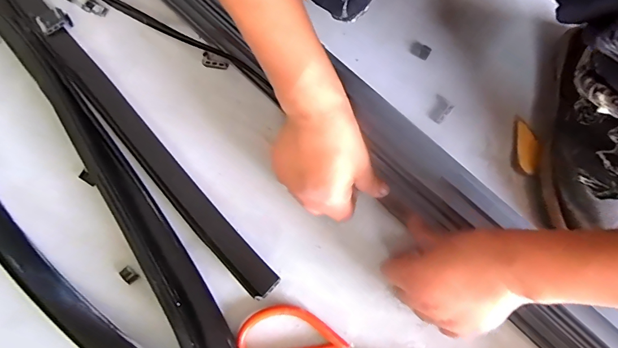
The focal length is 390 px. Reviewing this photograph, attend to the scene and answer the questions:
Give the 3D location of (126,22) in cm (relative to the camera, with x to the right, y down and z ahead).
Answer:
(-20.8, -17.2, 44.7)

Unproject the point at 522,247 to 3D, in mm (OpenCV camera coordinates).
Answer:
(150, 52, 276)

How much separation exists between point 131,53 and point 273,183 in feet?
0.724

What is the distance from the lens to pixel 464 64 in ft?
1.475

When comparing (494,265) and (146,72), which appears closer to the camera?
(494,265)

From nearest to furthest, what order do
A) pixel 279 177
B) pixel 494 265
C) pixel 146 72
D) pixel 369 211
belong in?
1. pixel 494 265
2. pixel 279 177
3. pixel 369 211
4. pixel 146 72

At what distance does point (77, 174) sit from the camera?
0.402 meters

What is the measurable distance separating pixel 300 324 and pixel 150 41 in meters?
0.348

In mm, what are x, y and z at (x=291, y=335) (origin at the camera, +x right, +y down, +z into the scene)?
(-16, 154, 374)

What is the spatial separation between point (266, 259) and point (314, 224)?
6.0 centimetres

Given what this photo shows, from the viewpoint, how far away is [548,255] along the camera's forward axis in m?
0.259

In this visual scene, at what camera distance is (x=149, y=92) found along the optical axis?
17.25 inches

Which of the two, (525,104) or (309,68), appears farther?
(525,104)

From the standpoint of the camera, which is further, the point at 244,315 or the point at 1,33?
the point at 1,33

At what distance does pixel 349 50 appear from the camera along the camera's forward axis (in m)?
0.454

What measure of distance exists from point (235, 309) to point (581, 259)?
287 mm

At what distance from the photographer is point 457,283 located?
11.83 inches

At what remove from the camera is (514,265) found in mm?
271

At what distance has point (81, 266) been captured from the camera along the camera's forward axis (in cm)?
38.3

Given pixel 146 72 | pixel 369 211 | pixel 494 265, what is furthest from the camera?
pixel 146 72

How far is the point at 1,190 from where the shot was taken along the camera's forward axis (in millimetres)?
400

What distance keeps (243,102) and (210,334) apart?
0.783 ft

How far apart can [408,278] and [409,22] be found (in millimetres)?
294
